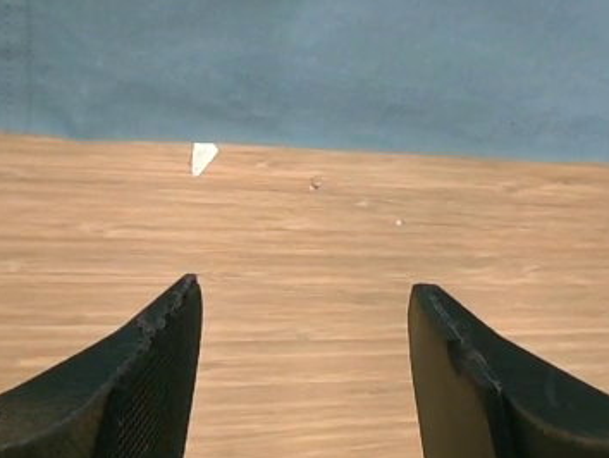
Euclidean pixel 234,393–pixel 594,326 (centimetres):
19.5
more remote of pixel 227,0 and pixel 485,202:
pixel 485,202
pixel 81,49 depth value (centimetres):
21.9
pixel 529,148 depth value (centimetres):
27.8
